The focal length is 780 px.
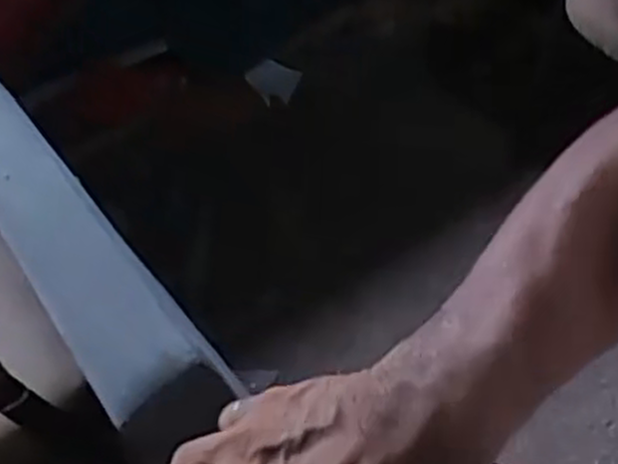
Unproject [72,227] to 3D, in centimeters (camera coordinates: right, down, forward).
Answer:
(-29.9, -0.6, 105.6)

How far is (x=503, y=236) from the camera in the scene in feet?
1.13

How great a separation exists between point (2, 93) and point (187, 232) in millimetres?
373

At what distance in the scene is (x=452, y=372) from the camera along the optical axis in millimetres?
301

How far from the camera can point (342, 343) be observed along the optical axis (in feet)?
4.87

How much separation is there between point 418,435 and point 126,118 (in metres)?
1.76

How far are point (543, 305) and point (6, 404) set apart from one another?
76.6cm

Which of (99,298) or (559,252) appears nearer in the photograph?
(559,252)

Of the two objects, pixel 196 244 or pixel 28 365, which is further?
pixel 196 244

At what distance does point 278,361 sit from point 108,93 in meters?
0.83

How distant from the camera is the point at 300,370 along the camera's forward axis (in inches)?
57.96

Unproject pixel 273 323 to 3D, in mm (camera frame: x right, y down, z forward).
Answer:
(-62, 166, 1459)

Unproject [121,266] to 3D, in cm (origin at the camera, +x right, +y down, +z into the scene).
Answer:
(-23.0, 4.2, 102.2)

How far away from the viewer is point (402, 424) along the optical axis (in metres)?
0.30

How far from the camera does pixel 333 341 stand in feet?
4.87

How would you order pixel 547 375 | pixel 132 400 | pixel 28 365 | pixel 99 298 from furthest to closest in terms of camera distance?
1. pixel 28 365
2. pixel 99 298
3. pixel 132 400
4. pixel 547 375

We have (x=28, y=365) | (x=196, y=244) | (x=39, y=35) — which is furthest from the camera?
(x=39, y=35)

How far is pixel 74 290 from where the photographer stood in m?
0.97

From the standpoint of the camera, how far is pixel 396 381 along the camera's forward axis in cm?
31.2

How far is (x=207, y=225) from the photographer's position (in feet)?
4.59

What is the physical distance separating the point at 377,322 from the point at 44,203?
0.65 m

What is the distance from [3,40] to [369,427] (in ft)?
5.31

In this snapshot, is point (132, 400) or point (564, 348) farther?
point (132, 400)
